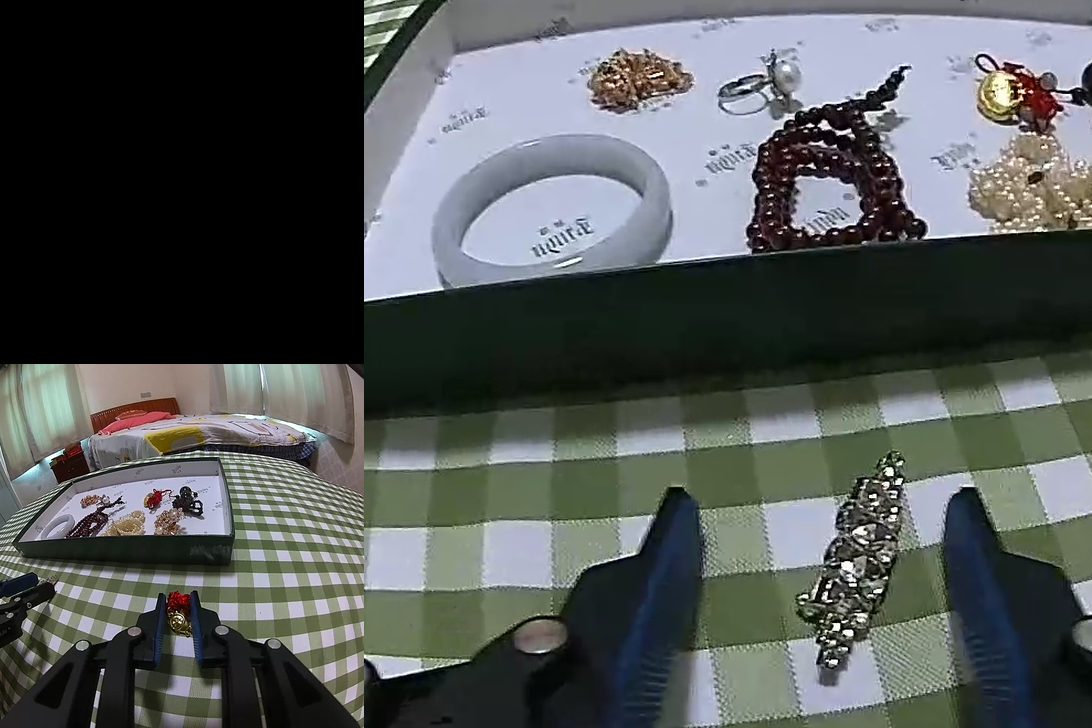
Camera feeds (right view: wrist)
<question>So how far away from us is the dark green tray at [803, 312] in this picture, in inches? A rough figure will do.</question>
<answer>6</answer>
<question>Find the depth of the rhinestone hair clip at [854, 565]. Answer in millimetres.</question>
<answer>122</answer>
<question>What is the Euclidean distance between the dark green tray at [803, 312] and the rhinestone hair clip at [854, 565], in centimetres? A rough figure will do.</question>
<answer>5</answer>
